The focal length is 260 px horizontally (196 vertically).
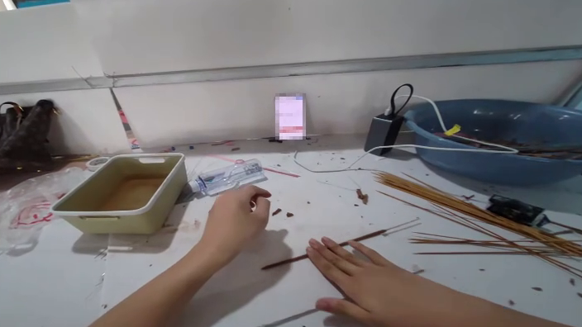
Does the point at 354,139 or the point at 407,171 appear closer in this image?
the point at 407,171

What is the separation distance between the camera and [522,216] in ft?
1.820

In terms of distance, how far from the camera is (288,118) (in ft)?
2.560

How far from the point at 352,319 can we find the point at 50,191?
62.0 centimetres

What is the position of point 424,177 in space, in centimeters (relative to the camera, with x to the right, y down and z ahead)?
(30.0, 4.6, 68.2)

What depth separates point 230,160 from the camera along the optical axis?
0.714 meters

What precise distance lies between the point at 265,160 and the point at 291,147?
128mm

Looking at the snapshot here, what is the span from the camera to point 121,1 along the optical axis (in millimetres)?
513

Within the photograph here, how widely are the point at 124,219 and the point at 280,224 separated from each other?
280 mm

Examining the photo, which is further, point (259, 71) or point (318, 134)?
point (318, 134)

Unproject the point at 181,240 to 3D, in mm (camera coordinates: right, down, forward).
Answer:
(-196, 185, 422)

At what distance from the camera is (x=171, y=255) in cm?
39.1

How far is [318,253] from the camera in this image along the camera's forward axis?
408 mm

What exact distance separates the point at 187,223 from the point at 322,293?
27.3 cm

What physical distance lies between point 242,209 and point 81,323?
11.90 inches

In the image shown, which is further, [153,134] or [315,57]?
[153,134]

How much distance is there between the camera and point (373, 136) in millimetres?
753

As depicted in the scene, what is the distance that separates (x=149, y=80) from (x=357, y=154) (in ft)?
2.070

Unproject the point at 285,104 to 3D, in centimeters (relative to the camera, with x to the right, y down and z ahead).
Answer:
(-2.2, -23.0, 77.3)

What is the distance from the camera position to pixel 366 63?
71.5cm

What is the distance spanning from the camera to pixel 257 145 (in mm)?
822
